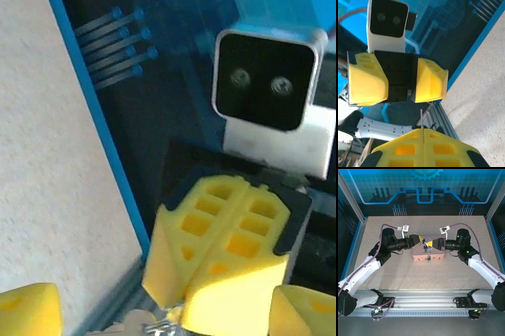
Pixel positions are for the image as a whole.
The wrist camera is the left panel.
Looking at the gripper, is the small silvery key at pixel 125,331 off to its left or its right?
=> Left, as far as I can tell.
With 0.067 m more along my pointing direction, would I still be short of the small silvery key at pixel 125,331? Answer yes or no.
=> No
